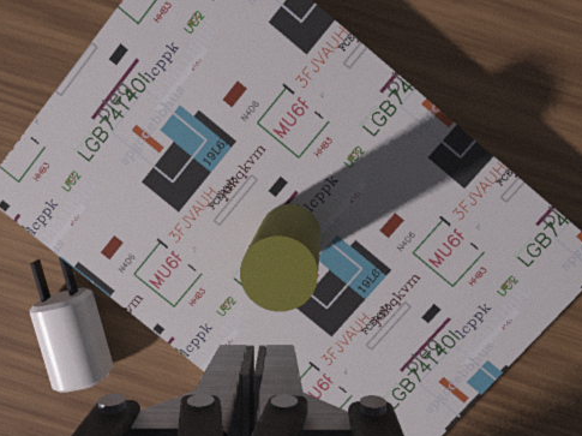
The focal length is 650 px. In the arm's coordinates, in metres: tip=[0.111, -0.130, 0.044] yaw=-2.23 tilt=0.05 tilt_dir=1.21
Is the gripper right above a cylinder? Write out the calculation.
Cylinder: at (282, 260)
Going straight down, the gripper lands at: (279, 302)
Gap right in the picture ≈ 0.001 m
Gap up in the picture ≈ 0.015 m
Picture right, in the arm's axes = (cos(yaw), sin(yaw)) = (cos(-2.23), sin(-2.23)) = (-0.612, -0.790)
Picture up, in the arm's axes = (-sin(yaw), cos(yaw)) = (0.790, -0.612)
Move = gap right · picture right + gap up · picture up = 0.001 · (-0.612, -0.790) + 0.015 · (0.790, -0.612) = (0.011, -0.010) m
Target = tip + move = (0.111, -0.130) + (0.011, -0.010) = (0.122, -0.140) m
Length of the move = √(0.011² + (-0.010)²) = 0.015 m
Lined up (within 0.02 m)? 0.015 < 0.02, so yes
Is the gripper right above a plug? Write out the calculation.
Plug: at (70, 333)
Going straight down, the gripper lands at: (279, 302)
Gap right in the picture ≈ -0.091 m
Gap up in the picture ≈ -0.033 m
Picture right, in the arm's axes = (cos(yaw), sin(yaw)) = (cos(-2.23), sin(-2.23)) = (-0.612, -0.790)
Picture up, in the arm's axes = (-sin(yaw), cos(yaw)) = (0.790, -0.612)
Move = gap right · picture right + gap up · picture up = -0.091 · (-0.612, -0.790) + (-0.033) · (0.790, -0.612) = (0.030, 0.092) m
Target = tip + move = (0.111, -0.130) + (0.030, 0.092) = (0.141, -0.038) m
Length of the move = √(0.030² + 0.092²) = 0.097 m
Lined up (within 0.02 m)? 0.097 ≥ 0.02, so no
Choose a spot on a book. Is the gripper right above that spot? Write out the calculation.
Book: at (267, 130)
Going straight down, the gripper lands at: (279, 302)
Gap right in the picture ≈ -0.009 m
Gap up in the picture ≈ 0.051 m
Picture right, in the arm's axes = (cos(yaw), sin(yaw)) = (cos(-2.23), sin(-2.23)) = (-0.612, -0.790)
Picture up, in the arm's axes = (-sin(yaw), cos(yaw)) = (0.790, -0.612)
Move = gap right · picture right + gap up · picture up = -0.009 · (-0.612, -0.790) + 0.051 · (0.790, -0.612) = (0.046, -0.024) m
Target = tip + move = (0.111, -0.130) + (0.046, -0.024) = (0.157, -0.154) m
Length of the move = √(0.046² + (-0.024)²) = 0.052 m
Lined up (within 0.02 m)? 0.052 ≥ 0.02, so no
